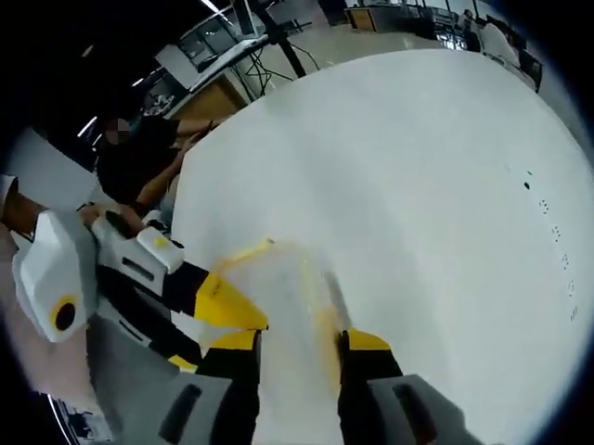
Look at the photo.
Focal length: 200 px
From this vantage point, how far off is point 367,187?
~0.209 metres
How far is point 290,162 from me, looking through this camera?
~0.272 metres
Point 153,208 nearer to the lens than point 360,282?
no
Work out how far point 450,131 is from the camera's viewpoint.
~0.182 metres
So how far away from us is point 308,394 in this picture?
~0.155 metres
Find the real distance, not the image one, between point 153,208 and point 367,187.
~0.833 metres
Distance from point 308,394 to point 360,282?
~0.132 metres
